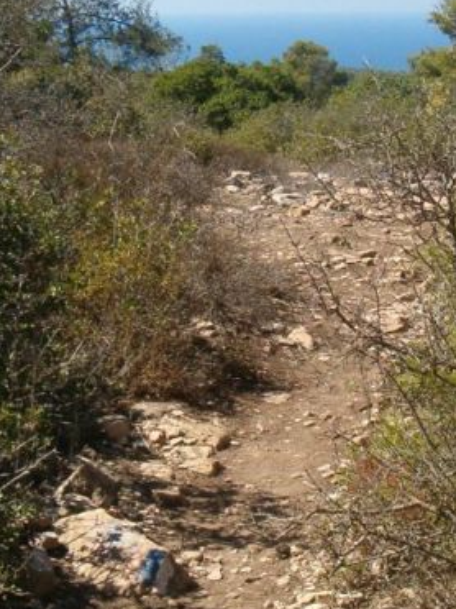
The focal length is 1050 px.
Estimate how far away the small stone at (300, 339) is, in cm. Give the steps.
Opposite edges: (286, 340), (314, 340)
Actual size: about 18.5 cm
Apparent size = 314 - 286 = 28 px
Depth = focal length * actual size / apparent size = 1050 * 18.5 / 28 = 693.8 cm
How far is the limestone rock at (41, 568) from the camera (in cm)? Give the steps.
Opposite edges: (32, 548), (46, 595)
Actual size: about 16.7 cm
Apparent size = sqrt((46 - 32)^2 + (595 - 548)^2) = 49 px
Depth = focal length * actual size / apparent size = 1050 * 16.7 / 49 = 357.9 cm
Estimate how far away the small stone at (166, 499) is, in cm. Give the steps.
Opposite edges: (152, 497), (184, 497)
Actual size: about 13.9 cm
Apparent size = 184 - 152 = 32 px
Depth = focal length * actual size / apparent size = 1050 * 13.9 / 32 = 456.1 cm
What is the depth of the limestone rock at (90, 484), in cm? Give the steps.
Opposite edges: (54, 491), (118, 491)
Actual size: about 26.9 cm
Apparent size = 118 - 54 = 64 px
Depth = focal length * actual size / apparent size = 1050 * 26.9 / 64 = 441.3 cm
